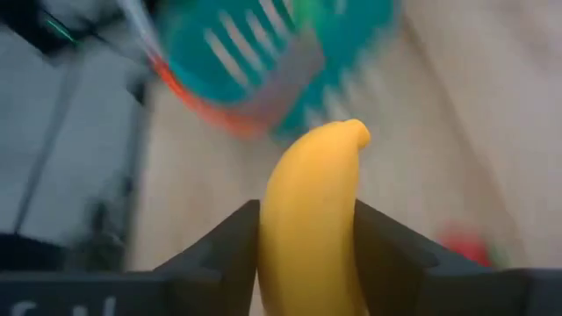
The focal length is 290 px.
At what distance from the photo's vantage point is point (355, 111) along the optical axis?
0.278m

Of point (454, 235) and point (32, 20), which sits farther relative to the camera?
point (32, 20)

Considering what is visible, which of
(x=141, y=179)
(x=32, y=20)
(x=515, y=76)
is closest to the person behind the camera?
(x=515, y=76)

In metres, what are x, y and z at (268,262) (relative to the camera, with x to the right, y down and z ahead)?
(-0.003, 0.032, 0.088)

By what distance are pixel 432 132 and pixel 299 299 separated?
8.37 inches

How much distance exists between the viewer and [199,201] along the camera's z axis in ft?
0.977

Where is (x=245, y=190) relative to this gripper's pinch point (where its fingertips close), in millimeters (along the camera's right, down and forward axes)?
(-43, 12, 175)

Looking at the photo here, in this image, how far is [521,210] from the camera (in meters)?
0.195

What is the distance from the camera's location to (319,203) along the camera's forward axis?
8.8 centimetres

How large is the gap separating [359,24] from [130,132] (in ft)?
1.127

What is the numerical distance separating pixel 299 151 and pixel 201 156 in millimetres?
248

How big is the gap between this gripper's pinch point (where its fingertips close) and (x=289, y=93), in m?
0.129

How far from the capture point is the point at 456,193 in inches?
8.44

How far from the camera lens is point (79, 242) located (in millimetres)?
261

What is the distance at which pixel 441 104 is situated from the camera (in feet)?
0.820

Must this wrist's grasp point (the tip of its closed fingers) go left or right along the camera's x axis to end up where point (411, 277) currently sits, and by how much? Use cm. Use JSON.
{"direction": "right", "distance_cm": 1.9}

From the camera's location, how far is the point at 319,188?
0.089 m

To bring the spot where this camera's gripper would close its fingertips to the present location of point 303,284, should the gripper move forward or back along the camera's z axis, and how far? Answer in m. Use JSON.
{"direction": "back", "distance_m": 0.026}

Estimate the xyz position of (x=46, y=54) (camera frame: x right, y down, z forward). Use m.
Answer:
(-0.449, -0.203, 0.545)

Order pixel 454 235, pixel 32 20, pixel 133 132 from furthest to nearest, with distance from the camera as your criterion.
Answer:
1. pixel 32 20
2. pixel 133 132
3. pixel 454 235

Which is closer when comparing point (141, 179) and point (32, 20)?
point (141, 179)

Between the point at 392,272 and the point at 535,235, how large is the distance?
185 mm

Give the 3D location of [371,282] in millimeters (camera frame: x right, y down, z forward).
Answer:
(27, 36, 82)

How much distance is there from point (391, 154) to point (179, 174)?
22.7cm

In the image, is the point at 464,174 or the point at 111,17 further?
the point at 111,17

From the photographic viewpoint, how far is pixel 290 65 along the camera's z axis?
0.199m

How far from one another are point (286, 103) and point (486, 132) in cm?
16.2
